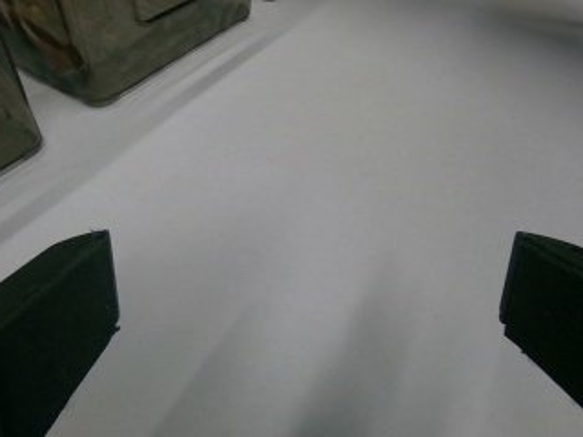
> Taking point x=181, y=272 as the reference, how far behind it is point x=126, y=90 in depth (millimeters)? Roughly is fine.
61
> Would you say point x=20, y=401 is behind point x=130, y=77, depth-wise, from the camera's view?
nope
> Camera-to-point x=379, y=117 range (millimeters)? Roughly is fine.
233
